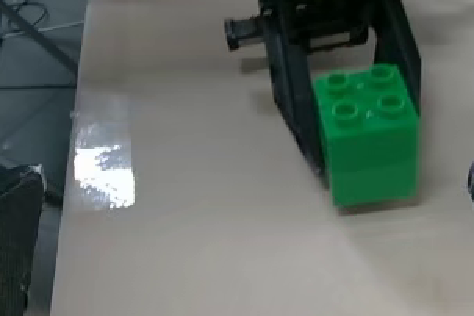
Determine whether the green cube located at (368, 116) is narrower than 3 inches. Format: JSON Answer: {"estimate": true}
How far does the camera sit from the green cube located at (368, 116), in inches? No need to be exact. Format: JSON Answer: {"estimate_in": 9}
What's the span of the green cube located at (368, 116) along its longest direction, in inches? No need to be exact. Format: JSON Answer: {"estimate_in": 2}
